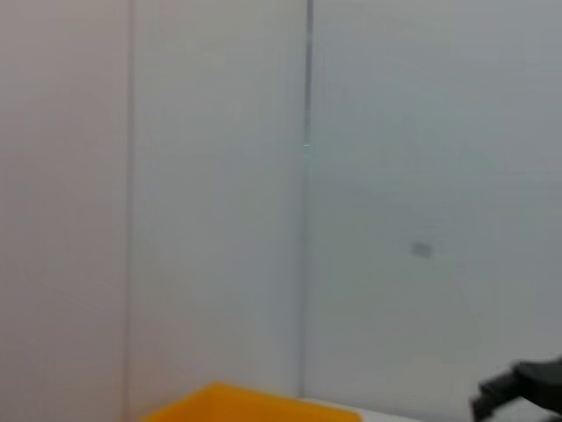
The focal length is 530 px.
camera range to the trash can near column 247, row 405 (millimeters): 599
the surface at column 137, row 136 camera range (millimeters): 582
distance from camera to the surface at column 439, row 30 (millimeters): 829
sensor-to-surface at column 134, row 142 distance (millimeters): 579
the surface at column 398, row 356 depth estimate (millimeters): 858
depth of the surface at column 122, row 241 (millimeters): 564
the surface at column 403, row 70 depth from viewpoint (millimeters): 851
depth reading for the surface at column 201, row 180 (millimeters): 680
